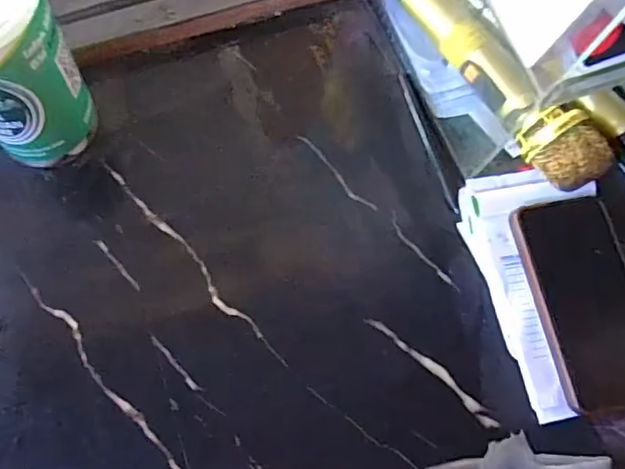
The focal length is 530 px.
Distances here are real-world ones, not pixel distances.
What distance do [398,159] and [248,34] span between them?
0.628 feet

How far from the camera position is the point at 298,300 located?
43.9 cm

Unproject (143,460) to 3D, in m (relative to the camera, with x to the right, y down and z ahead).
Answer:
(-0.129, 0.172, 0.375)

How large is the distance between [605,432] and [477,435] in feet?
0.314

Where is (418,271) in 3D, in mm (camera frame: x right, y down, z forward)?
(85, 33, 459)

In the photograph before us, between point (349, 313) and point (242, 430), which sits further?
point (349, 313)

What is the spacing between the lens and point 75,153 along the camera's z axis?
449 millimetres

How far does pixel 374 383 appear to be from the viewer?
0.422m

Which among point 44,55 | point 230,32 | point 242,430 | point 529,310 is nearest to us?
point 44,55

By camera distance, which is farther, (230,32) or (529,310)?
(230,32)

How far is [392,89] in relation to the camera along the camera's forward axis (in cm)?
51.8

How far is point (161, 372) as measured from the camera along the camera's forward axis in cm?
39.9

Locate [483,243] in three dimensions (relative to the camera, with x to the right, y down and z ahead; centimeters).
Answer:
(13.6, 1.0, 45.9)

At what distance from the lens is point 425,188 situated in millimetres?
487

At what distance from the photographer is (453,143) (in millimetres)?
501

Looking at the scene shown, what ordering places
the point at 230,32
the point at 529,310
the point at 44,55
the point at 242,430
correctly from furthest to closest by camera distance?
the point at 230,32, the point at 529,310, the point at 242,430, the point at 44,55

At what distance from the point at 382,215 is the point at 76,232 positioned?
26.3cm

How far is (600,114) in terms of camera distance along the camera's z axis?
0.469 m

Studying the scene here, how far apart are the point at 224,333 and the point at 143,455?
0.369 feet

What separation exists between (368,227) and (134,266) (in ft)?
0.667

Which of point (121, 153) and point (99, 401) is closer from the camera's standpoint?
point (99, 401)

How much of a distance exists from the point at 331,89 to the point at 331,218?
0.129 metres

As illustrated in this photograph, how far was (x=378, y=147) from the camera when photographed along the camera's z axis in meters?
0.499
